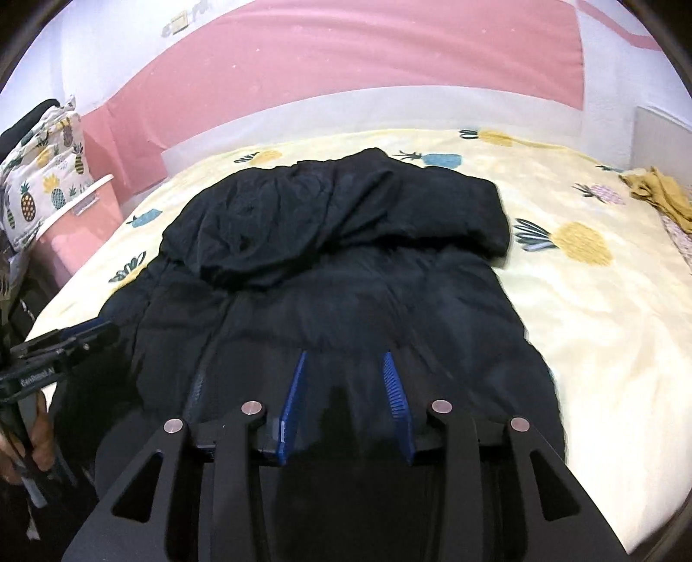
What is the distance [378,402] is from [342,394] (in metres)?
0.023

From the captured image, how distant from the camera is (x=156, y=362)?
0.611ft

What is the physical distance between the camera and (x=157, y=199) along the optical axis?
2.307 ft

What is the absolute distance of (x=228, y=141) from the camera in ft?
2.762

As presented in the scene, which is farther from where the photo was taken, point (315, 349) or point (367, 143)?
point (367, 143)

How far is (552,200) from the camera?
38.6cm

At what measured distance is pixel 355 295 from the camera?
8.55 inches

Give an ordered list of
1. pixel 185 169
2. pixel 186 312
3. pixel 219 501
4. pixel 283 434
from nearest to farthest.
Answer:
pixel 219 501 < pixel 283 434 < pixel 186 312 < pixel 185 169

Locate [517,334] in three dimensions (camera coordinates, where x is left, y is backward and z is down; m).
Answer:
(-0.129, -0.165, 0.032)

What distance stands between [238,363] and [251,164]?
764 mm

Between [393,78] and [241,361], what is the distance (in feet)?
2.823

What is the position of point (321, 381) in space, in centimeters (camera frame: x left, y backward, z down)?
(1.4, -16.5, 5.9)

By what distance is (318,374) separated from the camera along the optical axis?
16.9cm

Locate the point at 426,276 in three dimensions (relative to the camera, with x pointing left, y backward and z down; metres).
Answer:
(-0.074, -0.230, -0.013)

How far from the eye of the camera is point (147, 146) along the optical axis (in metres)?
0.866

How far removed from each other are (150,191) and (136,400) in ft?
4.428

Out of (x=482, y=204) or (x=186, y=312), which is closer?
(x=186, y=312)

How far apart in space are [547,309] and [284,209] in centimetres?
29.7

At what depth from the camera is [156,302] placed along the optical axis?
9.83 inches

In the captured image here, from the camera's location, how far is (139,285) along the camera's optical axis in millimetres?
287

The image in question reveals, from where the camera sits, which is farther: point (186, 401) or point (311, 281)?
point (311, 281)

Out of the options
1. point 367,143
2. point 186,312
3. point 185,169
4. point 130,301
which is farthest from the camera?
point 185,169

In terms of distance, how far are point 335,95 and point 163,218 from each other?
64.0 centimetres
